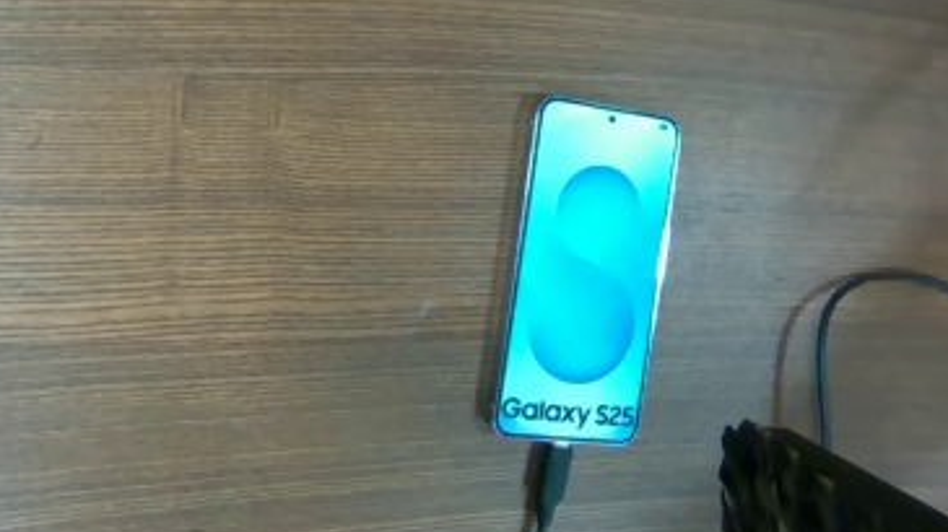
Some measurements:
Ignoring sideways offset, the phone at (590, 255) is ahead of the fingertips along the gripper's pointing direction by 240 mm.
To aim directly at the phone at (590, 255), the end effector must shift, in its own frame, down.
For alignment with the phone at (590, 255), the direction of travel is right.
